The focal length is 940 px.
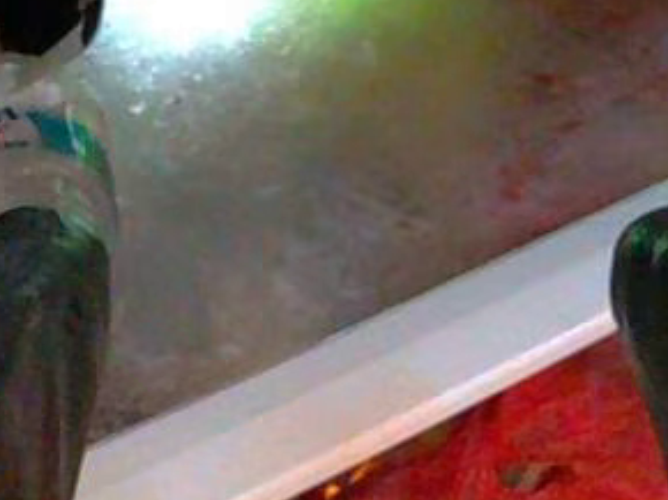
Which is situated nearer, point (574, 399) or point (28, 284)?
point (28, 284)

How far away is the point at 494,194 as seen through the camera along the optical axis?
32.3cm

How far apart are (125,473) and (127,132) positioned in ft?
0.495

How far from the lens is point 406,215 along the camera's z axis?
0.319 meters

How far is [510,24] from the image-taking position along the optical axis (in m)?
0.395

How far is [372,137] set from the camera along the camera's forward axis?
1.146 feet

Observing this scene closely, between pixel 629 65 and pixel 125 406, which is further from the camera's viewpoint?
pixel 629 65

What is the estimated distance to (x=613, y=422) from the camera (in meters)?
0.378

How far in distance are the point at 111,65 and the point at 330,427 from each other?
0.206 metres

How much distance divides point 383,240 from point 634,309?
215 mm

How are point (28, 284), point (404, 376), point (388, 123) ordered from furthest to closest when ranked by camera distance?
1. point (388, 123)
2. point (404, 376)
3. point (28, 284)

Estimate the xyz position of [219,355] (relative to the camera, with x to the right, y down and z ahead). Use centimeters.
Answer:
(-3.4, 3.1, 28.0)

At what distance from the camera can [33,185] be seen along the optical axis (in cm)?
24.1

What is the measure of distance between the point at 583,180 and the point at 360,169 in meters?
0.078

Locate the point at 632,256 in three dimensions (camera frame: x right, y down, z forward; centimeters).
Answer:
(3.0, 0.1, 9.6)

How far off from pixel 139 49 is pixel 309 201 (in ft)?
0.411

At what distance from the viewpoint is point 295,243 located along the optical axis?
12.30 inches

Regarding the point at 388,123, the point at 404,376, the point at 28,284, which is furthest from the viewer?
the point at 388,123

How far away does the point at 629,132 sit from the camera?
343 mm

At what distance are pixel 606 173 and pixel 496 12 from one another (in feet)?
0.356

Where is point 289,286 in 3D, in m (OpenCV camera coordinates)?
(-0.014, 0.011, 0.298)

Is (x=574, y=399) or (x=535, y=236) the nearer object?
(x=535, y=236)

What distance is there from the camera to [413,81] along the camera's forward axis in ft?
1.218
